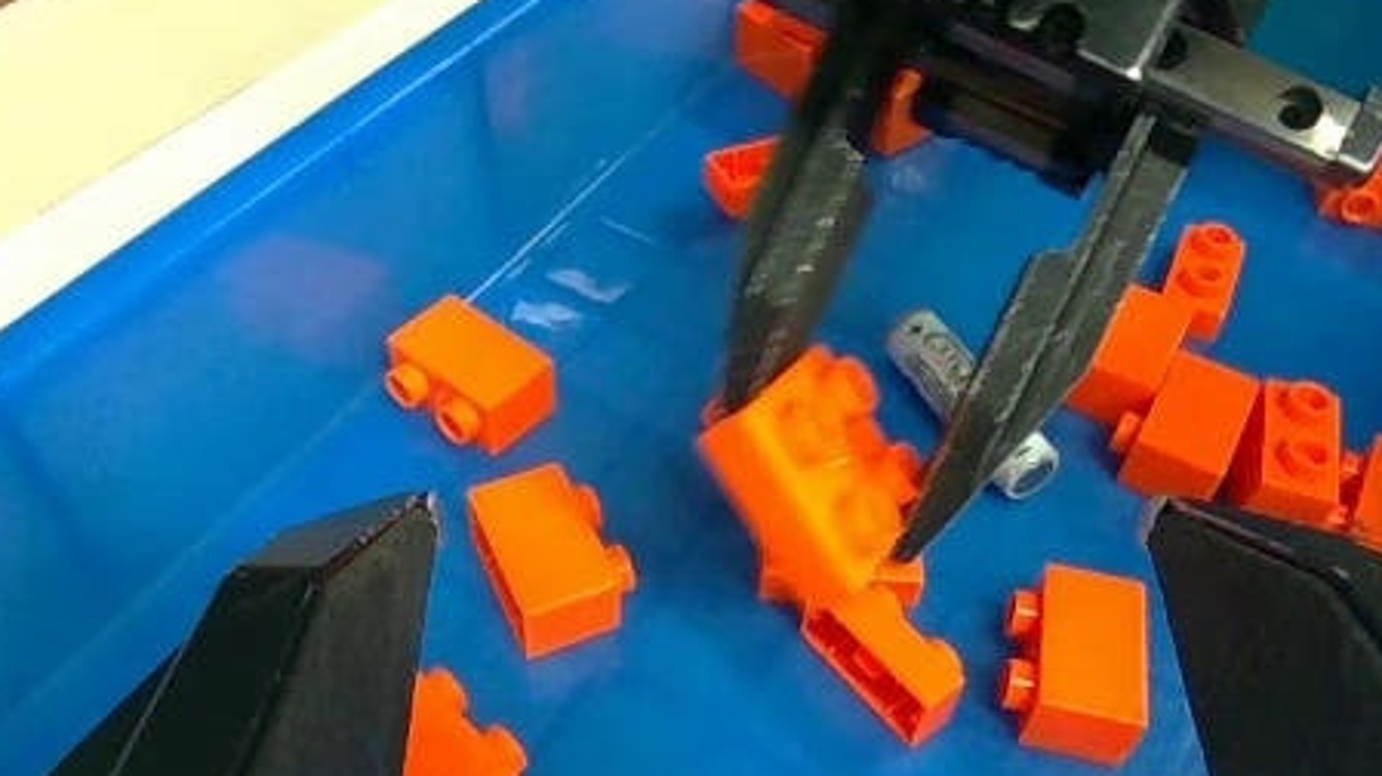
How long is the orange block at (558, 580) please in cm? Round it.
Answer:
3
